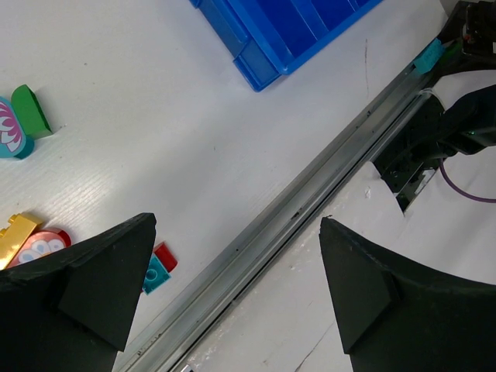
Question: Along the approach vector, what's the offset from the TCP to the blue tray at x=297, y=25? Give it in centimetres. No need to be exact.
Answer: About 34 centimeters, forward only.

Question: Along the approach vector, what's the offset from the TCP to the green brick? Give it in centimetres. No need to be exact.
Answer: About 16 centimeters, forward only.

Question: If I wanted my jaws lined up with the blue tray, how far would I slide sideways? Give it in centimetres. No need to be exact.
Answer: For the blue tray: 7 centimeters to the right.

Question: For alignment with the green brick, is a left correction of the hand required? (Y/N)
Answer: Y

